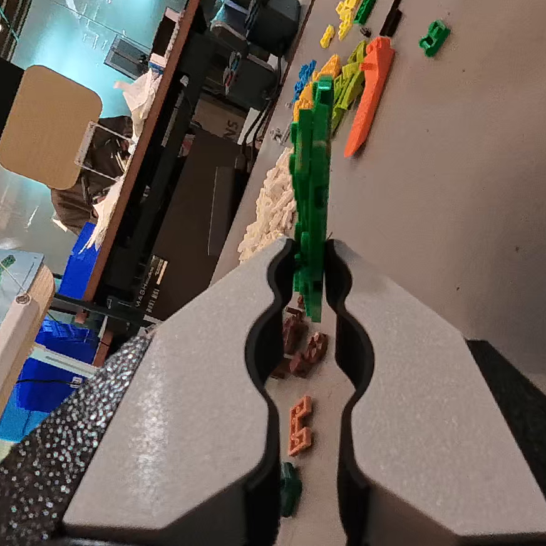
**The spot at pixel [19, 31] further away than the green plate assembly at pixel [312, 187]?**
yes

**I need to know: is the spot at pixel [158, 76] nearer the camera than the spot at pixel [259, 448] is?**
no

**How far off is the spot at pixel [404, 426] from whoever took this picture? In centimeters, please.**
7.6

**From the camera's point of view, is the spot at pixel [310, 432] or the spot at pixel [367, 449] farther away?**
spot at pixel [310, 432]

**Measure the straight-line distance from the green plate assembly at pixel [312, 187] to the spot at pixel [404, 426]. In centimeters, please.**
6.5

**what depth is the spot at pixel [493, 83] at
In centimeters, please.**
19.1

